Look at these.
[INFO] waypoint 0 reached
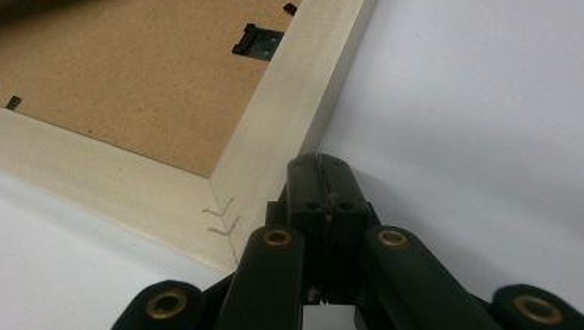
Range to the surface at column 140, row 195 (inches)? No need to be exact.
About 4 inches
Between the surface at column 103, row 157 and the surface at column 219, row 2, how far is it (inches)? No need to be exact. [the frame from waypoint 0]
About 4 inches
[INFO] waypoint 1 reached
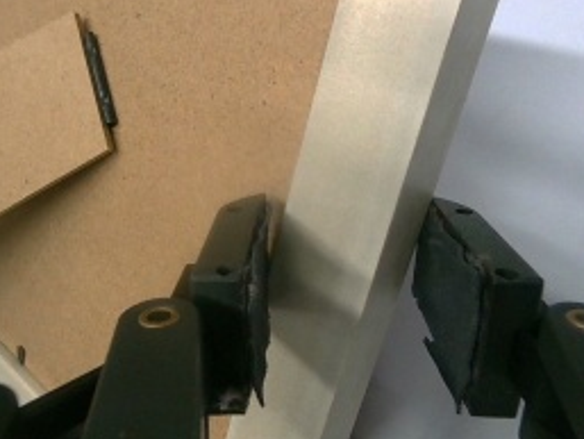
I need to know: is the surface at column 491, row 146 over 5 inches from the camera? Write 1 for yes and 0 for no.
1
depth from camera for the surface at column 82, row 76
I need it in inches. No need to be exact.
About 6 inches
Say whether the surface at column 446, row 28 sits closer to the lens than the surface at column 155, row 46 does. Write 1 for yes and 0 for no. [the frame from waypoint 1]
1
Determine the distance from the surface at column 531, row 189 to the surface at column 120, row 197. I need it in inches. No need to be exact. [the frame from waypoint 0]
About 6 inches
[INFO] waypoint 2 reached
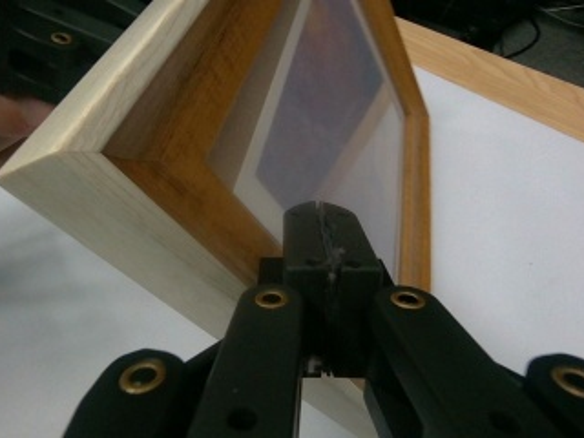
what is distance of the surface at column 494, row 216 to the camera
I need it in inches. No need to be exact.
About 11 inches
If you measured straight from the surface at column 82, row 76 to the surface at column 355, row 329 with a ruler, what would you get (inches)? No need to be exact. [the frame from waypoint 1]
About 5 inches
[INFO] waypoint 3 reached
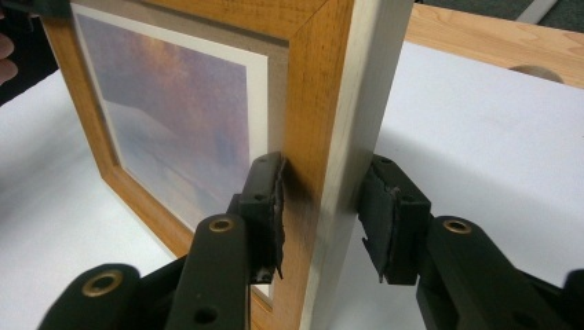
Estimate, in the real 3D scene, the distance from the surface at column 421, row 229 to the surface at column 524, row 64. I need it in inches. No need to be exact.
About 12 inches
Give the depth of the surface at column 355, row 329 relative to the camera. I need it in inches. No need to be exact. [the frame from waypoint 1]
About 4 inches
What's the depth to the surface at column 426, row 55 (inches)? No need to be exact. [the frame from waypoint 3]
About 12 inches
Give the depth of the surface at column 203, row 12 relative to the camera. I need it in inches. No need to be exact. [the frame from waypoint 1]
About 5 inches
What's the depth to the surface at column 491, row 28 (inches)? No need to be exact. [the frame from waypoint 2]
About 60 inches
